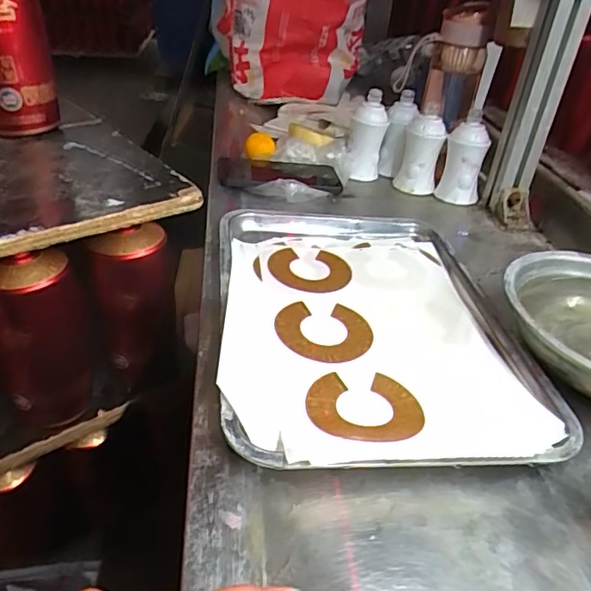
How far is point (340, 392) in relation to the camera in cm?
40.0

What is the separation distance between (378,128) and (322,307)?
37.5 cm

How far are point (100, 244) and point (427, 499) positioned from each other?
1.147 feet

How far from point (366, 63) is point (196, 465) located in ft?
4.193

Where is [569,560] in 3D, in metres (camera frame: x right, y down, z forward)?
(0.165, 0.160, 0.321)

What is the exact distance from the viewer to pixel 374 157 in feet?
2.559

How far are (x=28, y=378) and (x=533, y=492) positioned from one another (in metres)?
0.429

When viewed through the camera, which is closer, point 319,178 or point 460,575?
point 460,575

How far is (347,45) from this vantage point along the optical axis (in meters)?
1.031

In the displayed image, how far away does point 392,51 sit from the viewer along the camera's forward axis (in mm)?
1376

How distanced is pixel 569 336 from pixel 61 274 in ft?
1.504

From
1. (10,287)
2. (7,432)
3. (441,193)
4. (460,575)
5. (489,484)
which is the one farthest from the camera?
(441,193)

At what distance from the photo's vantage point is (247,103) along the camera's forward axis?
1.037m

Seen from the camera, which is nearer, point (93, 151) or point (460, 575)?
point (460, 575)

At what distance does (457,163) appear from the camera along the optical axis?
0.733 m

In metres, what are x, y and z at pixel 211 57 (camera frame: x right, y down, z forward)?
(-0.194, -0.550, 1.232)

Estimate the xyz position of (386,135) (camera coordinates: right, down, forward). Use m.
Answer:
(0.135, -0.236, 0.786)

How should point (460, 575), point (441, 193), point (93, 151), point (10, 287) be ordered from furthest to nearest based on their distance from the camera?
point (441, 193) > point (93, 151) > point (10, 287) > point (460, 575)

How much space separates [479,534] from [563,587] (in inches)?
1.97

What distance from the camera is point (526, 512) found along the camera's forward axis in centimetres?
34.4

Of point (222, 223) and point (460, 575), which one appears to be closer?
point (460, 575)

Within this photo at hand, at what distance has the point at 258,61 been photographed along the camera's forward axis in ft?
3.313

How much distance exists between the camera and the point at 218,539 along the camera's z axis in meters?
0.294
